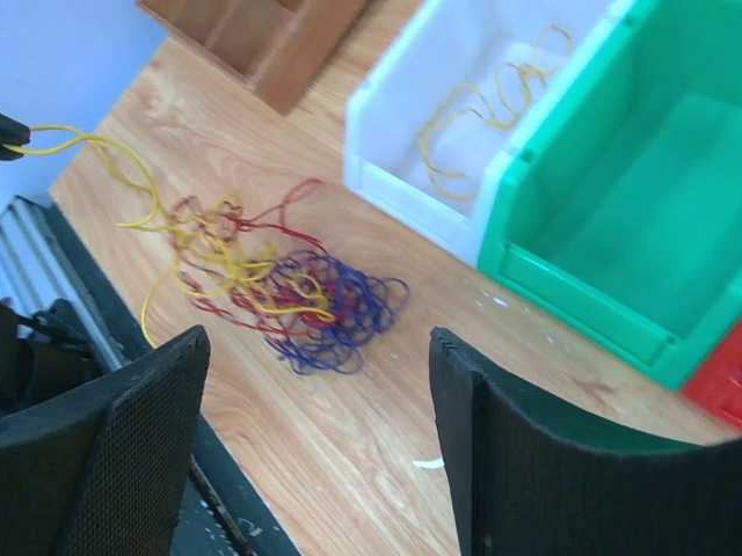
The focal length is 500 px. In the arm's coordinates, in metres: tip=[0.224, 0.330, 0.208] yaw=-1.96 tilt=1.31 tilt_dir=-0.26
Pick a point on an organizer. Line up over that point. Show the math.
Organizer: at (663, 197)
Spot straight below the gripper: (465, 418)
Offset right in the image: about 0.133 m
Offset up in the image: about 0.119 m
Image right, in the arm's axes = (cos(yaw), sin(yaw)) = (cos(-1.96), sin(-1.96)) = (-0.379, -0.925)
Image up, in the arm's axes = (-sin(yaw), cos(yaw)) = (0.925, -0.379)
Move = offset right * image right + offset up * image up = 0.133 * (-0.379, -0.925) + 0.119 * (0.925, -0.379) = (0.060, -0.168) m
Target = tip + move = (0.224, 0.330) + (0.060, -0.168) = (0.284, 0.162) m
Distance to move = sqrt(0.060^2 + (-0.168)^2) = 0.178 m
Lined up before moving (within 0.02 m)? 0.178 >= 0.02, so no
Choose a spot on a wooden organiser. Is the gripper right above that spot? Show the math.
Wooden organiser: at (244, 31)
Spot straight below the gripper: (465, 418)
Offset right in the image: about -0.168 m
Offset up in the image: about 0.367 m
Image right, in the arm's axes = (cos(yaw), sin(yaw)) = (cos(-1.96), sin(-1.96)) = (-0.379, -0.925)
Image up, in the arm's axes = (-sin(yaw), cos(yaw)) = (0.925, -0.379)
Move = offset right * image right + offset up * image up = -0.168 * (-0.379, -0.925) + 0.367 * (0.925, -0.379) = (0.403, 0.016) m
Target = tip + move = (0.224, 0.330) + (0.403, 0.016) = (0.627, 0.346) m
Distance to move = sqrt(0.403^2 + 0.016^2) = 0.403 m
Lined up (within 0.02 m)? 0.403 >= 0.02, so no
